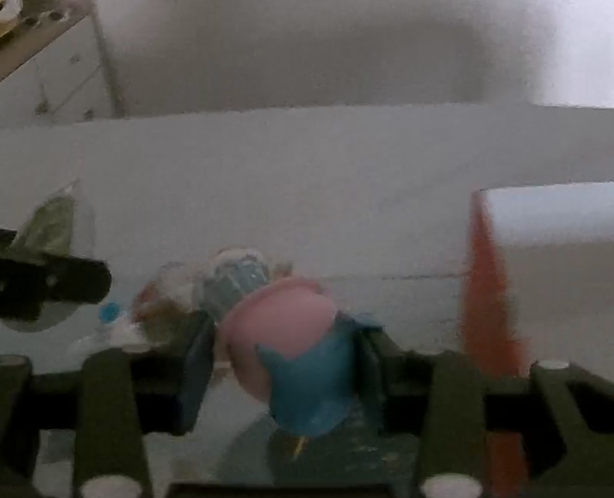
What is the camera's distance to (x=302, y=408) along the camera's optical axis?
0.390ft

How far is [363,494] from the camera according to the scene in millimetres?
62

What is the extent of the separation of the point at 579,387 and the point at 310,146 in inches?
18.62

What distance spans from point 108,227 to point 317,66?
2.618ft

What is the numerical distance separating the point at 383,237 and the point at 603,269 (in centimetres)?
16.5

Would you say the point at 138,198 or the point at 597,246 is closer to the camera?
the point at 597,246

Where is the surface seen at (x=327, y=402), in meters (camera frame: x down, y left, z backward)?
(0.032, -0.004, -0.119)

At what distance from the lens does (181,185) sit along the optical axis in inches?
20.29

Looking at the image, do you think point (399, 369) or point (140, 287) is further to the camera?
point (140, 287)

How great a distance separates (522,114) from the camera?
55.2 centimetres

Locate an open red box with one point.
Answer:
(485, 282)

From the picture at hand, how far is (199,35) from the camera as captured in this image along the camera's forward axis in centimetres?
113.2

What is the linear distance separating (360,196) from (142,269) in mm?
182

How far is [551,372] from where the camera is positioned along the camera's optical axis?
88mm

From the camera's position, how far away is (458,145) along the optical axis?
20.22 inches

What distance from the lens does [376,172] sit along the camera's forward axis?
495 millimetres

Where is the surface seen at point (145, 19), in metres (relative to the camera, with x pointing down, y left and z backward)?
(-0.478, 0.339, -1.115)

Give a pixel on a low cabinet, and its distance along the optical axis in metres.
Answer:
(41, 71), 0.925 metres

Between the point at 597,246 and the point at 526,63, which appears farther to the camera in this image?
the point at 526,63
